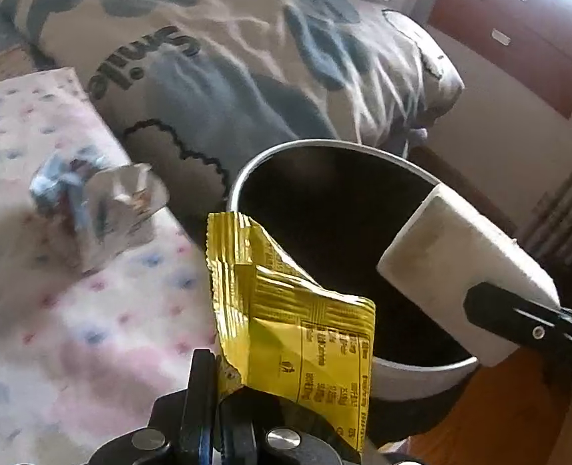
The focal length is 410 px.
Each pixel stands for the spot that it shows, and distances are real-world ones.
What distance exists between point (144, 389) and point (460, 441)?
0.980 meters

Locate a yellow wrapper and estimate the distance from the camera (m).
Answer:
(288, 311), 0.104 m

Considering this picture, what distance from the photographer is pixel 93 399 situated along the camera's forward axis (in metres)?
0.149

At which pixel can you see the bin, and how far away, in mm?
(364, 151), 329 mm

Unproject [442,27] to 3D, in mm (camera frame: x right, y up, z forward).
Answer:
(652, 801, 1407)

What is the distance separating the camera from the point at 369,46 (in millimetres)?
500

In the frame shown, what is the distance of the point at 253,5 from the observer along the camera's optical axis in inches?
19.74

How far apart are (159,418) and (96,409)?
0.283ft

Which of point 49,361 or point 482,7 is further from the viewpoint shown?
point 482,7

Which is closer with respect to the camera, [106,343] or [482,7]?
[106,343]

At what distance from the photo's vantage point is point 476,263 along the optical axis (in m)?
0.162

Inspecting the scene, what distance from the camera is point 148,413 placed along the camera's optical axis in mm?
154

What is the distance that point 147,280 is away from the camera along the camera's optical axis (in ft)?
0.665

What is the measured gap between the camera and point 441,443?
84.8cm

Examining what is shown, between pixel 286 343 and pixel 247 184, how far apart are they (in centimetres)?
18.5

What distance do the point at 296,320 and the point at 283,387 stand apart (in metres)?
0.017

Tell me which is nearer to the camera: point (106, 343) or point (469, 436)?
point (106, 343)

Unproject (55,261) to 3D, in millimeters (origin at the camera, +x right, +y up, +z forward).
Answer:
(-120, -15, 192)

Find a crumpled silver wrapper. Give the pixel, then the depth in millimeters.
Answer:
(103, 204), 180 millimeters

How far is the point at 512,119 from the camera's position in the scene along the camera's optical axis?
136.8cm
